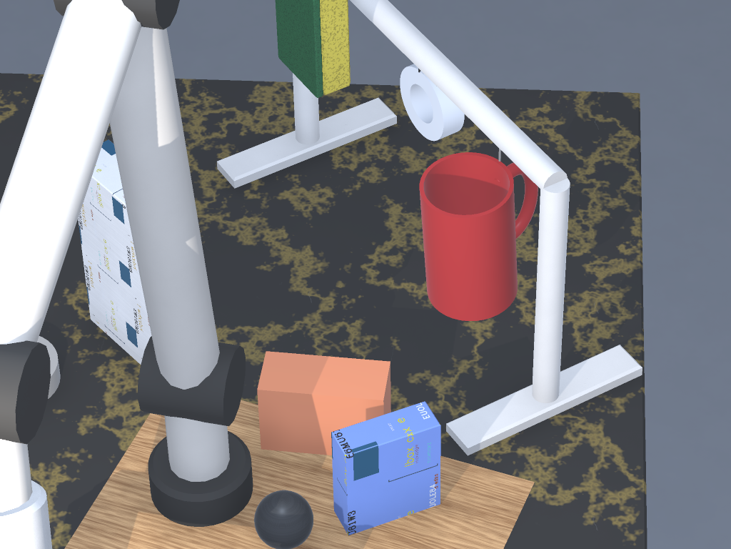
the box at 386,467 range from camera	6 feet
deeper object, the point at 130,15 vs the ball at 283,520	The ball at 283,520
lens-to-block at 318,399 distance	6 feet
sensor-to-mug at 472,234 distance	6 feet
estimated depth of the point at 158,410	6 feet
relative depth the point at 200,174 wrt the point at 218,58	-5 feet
